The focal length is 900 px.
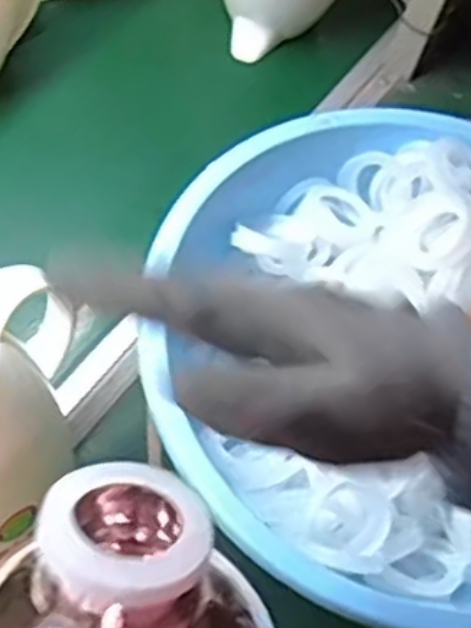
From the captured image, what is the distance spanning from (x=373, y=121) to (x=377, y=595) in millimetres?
340

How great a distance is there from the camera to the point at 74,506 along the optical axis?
0.30 metres

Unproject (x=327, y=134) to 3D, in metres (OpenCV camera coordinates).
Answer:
(0.067, -0.135, 0.685)

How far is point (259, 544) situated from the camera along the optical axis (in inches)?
20.97

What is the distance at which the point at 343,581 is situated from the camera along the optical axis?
53.7 centimetres

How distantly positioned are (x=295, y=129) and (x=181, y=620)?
44.2 centimetres

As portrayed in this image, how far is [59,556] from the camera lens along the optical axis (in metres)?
0.29

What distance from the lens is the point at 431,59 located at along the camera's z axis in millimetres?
919

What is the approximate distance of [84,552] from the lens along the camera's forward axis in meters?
0.29

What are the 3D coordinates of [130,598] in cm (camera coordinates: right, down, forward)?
(-3.3, 8.9, 28.6)

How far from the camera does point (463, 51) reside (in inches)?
37.16

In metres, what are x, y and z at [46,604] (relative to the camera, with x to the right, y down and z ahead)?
(-0.063, 0.097, 0.300)

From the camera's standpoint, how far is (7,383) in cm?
50.5

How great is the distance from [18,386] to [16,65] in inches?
18.06

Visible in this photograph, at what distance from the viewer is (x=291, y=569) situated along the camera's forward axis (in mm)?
528

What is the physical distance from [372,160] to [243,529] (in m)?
0.31
